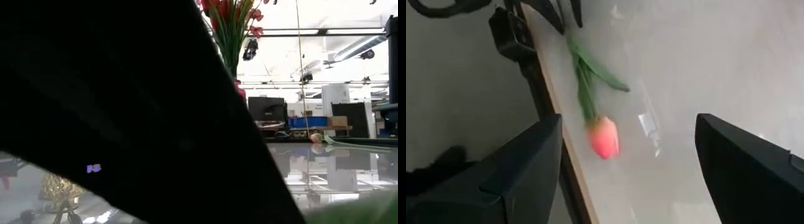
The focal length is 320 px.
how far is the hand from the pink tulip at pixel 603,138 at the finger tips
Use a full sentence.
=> The gap from the gripper tips to the pink tulip at pixel 603,138 is around 24.4 cm.
